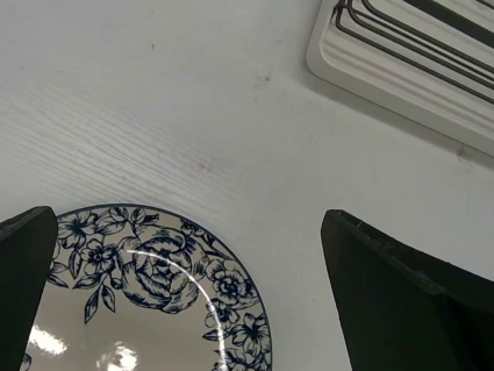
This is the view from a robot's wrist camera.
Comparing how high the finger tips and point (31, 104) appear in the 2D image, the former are lower.
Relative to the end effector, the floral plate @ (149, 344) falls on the left.
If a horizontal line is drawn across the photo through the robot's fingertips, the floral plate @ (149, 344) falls below it.
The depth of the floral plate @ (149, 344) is 12.6 inches.
